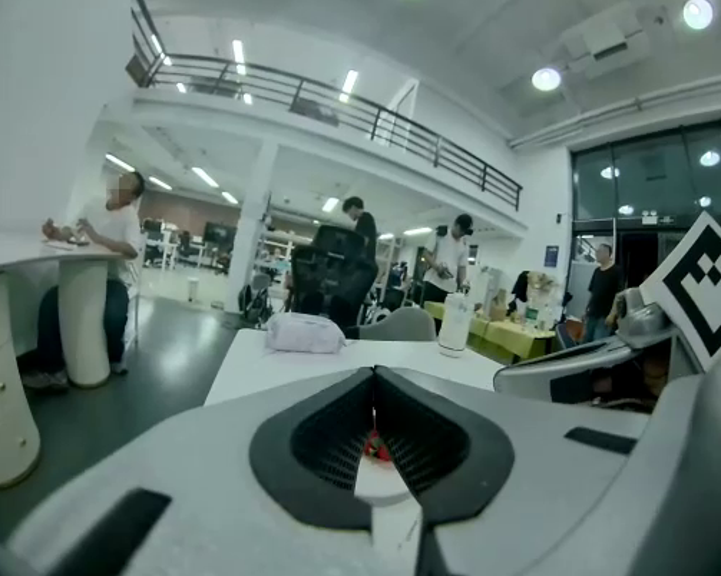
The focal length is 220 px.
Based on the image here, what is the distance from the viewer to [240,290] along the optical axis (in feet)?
8.433

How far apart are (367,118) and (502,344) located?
153.04 inches

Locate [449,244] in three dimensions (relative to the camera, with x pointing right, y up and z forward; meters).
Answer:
(1.014, 0.486, 2.323)

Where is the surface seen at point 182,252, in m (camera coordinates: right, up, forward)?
(-5.110, 0.881, 5.203)

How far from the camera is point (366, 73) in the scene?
358.7cm

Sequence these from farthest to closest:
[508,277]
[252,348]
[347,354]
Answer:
[508,277], [347,354], [252,348]

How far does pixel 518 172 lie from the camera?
14.337ft

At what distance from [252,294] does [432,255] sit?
231.2cm

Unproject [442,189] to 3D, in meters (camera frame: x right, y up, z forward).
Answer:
(1.425, 1.689, 3.379)

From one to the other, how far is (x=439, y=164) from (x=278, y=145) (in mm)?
2855

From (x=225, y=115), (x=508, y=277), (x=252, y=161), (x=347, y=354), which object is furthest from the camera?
(x=508, y=277)

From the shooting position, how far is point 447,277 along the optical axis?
2294 millimetres

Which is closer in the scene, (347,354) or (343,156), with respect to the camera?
(347,354)

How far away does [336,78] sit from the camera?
3853 mm

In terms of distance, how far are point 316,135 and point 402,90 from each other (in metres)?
3.075

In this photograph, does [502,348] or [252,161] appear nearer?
[502,348]

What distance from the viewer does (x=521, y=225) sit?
13.724ft

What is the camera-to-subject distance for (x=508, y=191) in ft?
14.027

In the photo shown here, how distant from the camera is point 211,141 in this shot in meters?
2.523

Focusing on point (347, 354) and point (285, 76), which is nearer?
point (347, 354)

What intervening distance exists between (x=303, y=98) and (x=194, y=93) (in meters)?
1.627

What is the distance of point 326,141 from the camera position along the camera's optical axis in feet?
8.699

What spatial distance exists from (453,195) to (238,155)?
3842 mm
